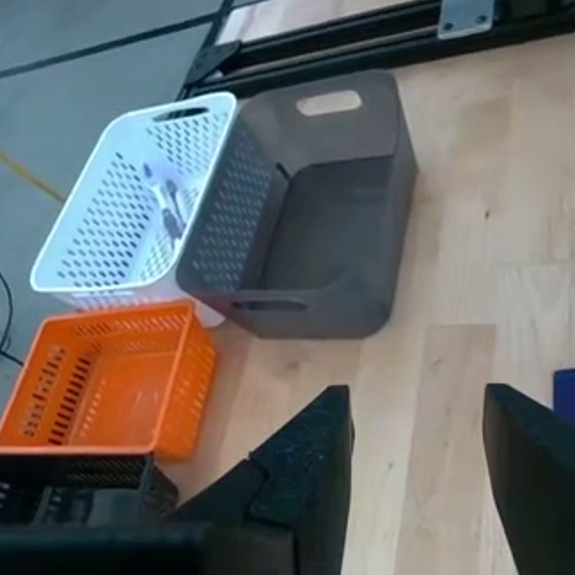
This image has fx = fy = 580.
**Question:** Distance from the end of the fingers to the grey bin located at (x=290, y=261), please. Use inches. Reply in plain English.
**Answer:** Straight-line range from the fingertips to the grey bin: 14.7 inches.

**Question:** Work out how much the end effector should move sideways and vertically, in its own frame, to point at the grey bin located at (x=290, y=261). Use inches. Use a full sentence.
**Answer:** In the gripper's own frame, pointing the fingers straight at the grey bin located at (x=290, y=261) calls for a shift of 2.7 inches left and 2.9 inches down.

